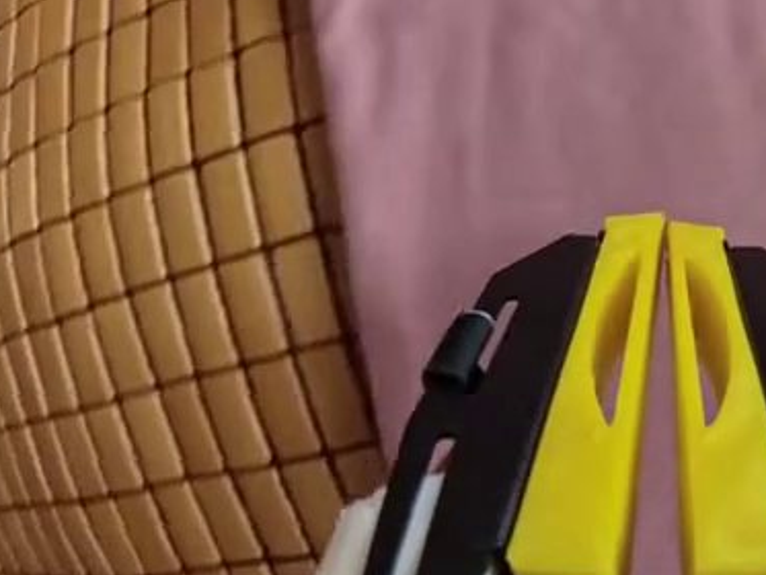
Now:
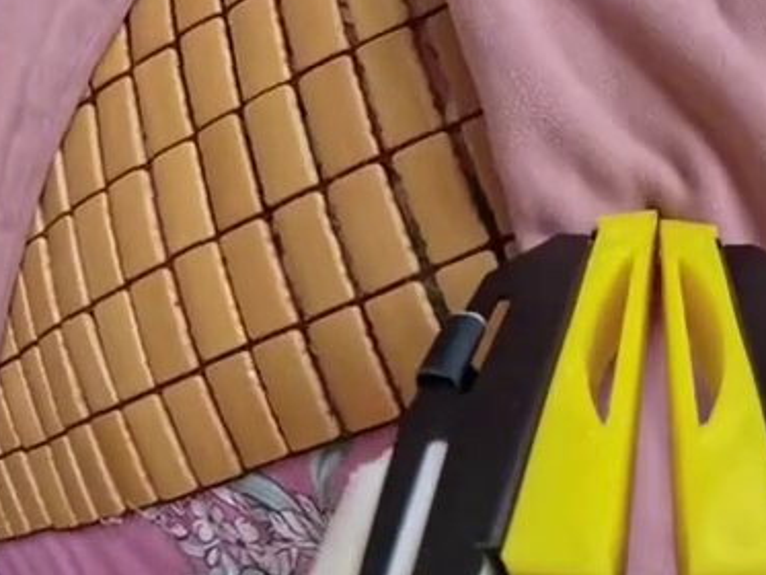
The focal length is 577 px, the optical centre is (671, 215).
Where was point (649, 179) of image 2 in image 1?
hidden
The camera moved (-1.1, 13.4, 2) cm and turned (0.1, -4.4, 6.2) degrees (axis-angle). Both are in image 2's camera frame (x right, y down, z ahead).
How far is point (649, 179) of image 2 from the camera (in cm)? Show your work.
Match in image 1: hidden, so can't triangulate
Depth by eye ~ 19.3 cm
